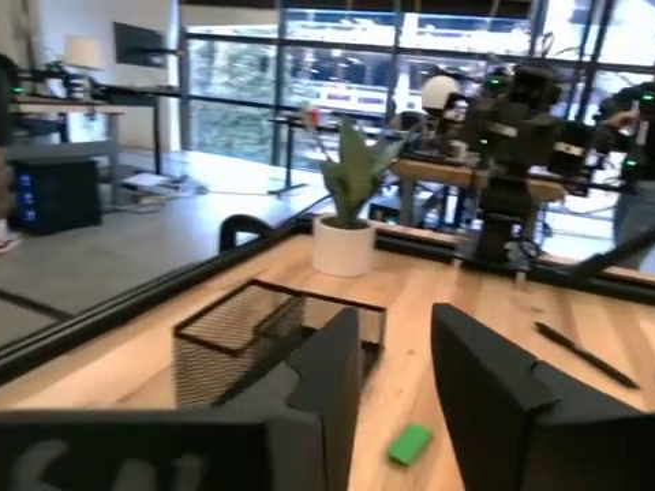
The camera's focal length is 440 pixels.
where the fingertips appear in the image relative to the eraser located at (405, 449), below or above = above
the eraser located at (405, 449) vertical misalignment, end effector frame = down: 21 cm
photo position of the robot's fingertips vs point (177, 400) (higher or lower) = higher
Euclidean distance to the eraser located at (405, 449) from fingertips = 27 cm
